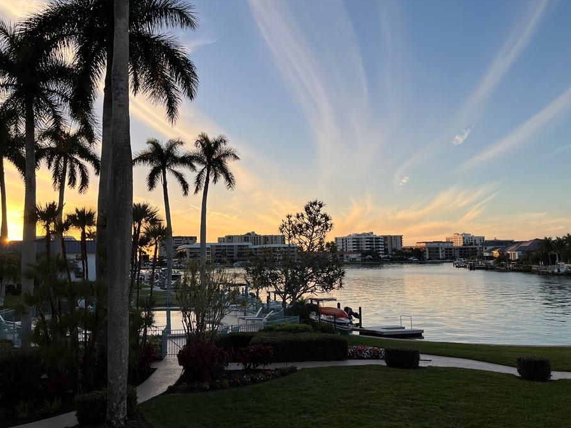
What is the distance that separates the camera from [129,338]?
12.8m

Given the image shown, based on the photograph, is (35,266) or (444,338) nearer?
(35,266)

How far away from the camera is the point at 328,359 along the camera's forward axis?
1613 centimetres

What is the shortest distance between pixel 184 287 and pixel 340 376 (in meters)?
6.82

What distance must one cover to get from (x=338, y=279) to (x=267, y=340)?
13.3 meters

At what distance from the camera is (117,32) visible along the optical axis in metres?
9.67

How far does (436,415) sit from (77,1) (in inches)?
645

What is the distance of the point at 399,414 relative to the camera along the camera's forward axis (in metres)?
9.48

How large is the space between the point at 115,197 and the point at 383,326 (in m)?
28.9

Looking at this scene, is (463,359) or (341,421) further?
(463,359)

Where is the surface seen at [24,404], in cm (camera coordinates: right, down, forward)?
(-587, 429, 1007)

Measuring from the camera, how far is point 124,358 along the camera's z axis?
9.09 meters

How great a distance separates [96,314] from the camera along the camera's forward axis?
11.8m

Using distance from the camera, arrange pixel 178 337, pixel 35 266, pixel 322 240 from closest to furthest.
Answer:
pixel 35 266
pixel 178 337
pixel 322 240

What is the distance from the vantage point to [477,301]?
54427mm

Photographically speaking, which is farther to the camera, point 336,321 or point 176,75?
point 336,321

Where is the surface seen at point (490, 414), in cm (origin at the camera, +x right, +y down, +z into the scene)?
(428, 421, 946)

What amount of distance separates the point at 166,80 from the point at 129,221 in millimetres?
8901

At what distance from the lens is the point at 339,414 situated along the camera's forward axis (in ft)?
31.2

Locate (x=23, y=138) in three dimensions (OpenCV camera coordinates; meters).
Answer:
(-13.64, -3.92, 23.03)

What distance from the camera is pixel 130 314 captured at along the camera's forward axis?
12709 millimetres

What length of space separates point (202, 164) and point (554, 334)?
29.8 meters

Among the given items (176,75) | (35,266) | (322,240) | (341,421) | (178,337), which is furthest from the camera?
(322,240)
